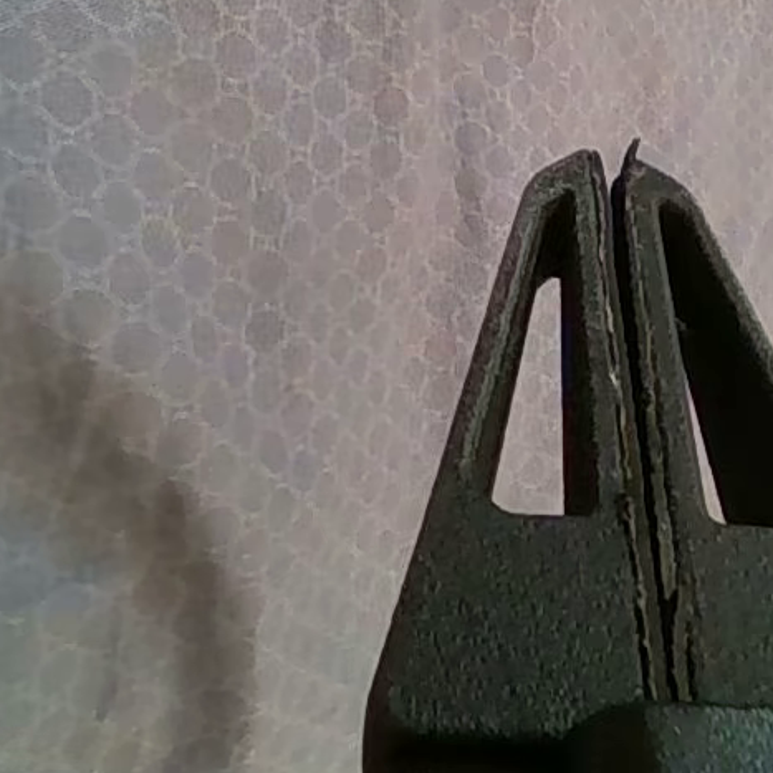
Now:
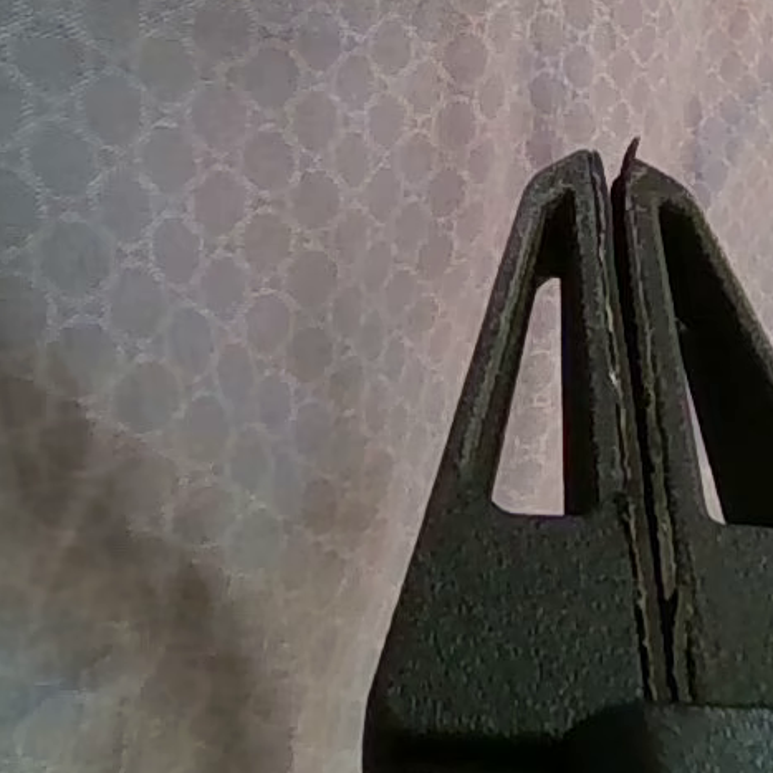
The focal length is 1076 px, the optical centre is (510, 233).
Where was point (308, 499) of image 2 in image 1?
[267, 449]
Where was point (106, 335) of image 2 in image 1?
[107, 303]
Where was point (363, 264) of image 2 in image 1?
[310, 264]
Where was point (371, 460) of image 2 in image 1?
[321, 425]
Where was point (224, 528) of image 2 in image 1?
[198, 465]
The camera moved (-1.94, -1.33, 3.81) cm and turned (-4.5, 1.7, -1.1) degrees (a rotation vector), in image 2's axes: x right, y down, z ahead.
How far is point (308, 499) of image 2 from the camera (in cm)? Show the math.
Match in image 1: (267, 449)
Lens distortion: small
Corrected for the turn = (267, 449) rotated by (4.5, -1.7, 1.1) degrees = (233, 359)
Parallax in y = 359 - 499 = -140 px
Pixels from centre = 359 - 233 = 126 px
Depth = (focal length × move down - pixels from centre × move ahead) / parallax = (1076 × (-1.33) - 126 × 3.81) / (-140) = (-1431.08 - 480.06) / (-140) = -1911.14 / (-140) = 13.7 cm
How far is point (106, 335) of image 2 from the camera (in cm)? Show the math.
Match in image 1: (107, 303)
Lens distortion: small
Corrected for the turn = (107, 303) rotated by (4.5, -1.7, 1.1) degrees = (70, 211)
Parallax in y = 211 - 335 = -124 px
Pixels from centre = 211 - 233 = -22 px
Depth = (focal length × move down - pixels from centre × move ahead) / parallax = (1076 × (-1.33) - (-22) × 3.81) / (-124) = (-1431.08 - (-83.82)) / (-124) = -1347.26 / (-124) = 10.9 cm
